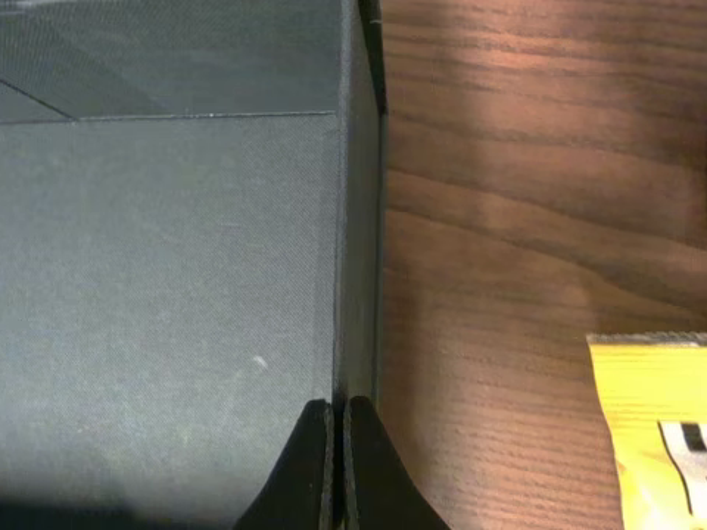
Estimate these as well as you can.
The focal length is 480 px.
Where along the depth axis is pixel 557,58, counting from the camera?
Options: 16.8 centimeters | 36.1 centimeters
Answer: 16.8 centimeters
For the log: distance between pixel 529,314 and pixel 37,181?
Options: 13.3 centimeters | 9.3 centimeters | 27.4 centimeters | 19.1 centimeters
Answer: 19.1 centimeters
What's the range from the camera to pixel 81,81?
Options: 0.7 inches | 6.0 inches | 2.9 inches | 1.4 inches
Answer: 6.0 inches
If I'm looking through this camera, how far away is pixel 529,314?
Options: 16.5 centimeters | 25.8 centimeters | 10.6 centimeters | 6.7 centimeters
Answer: 16.5 centimeters
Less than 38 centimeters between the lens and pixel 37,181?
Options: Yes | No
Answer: Yes
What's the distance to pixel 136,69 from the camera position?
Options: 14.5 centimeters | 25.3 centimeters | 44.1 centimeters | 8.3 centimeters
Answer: 14.5 centimeters
